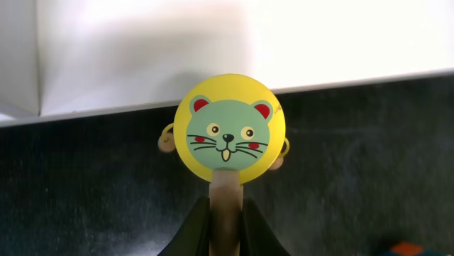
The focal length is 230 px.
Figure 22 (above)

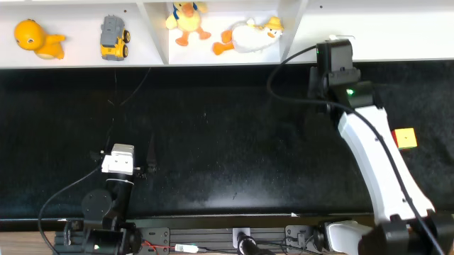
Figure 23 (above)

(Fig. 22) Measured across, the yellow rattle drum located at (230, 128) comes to 0.051 m.
